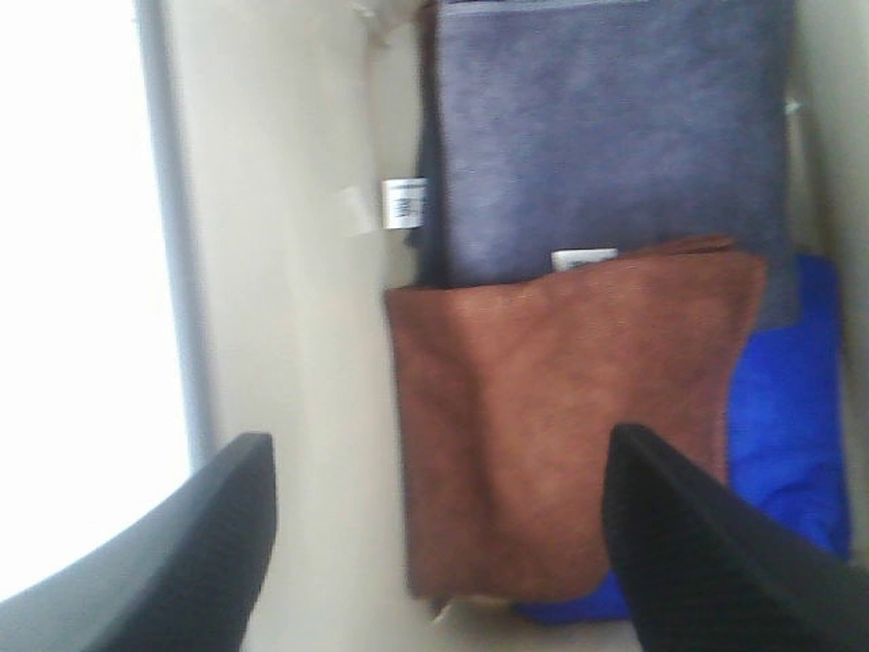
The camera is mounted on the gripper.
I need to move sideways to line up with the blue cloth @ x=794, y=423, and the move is 7.1 inches to the right.
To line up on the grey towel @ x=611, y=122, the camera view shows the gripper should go up.
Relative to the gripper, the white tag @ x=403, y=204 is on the left.
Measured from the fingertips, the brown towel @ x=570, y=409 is 8.3 inches away.
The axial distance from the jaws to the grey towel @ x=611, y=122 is 9.7 inches.
